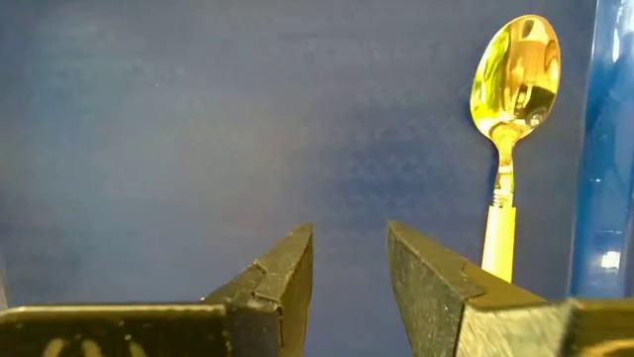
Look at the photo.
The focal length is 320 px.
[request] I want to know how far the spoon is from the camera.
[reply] ~16.7 centimeters.
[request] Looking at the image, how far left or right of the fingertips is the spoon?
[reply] Right 9.1 centimeters.
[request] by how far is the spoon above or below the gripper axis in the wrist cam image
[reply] Up 4.6 centimeters.
